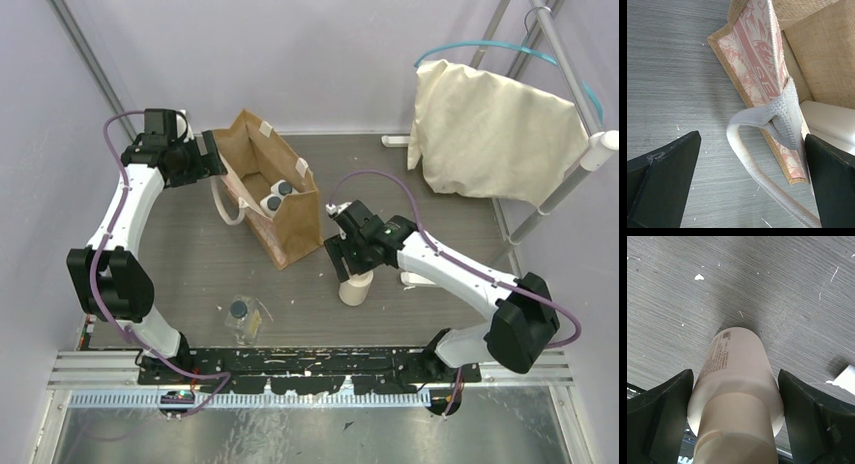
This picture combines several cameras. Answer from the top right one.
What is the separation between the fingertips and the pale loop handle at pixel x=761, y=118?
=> 3.2 centimetres from the fingertips.
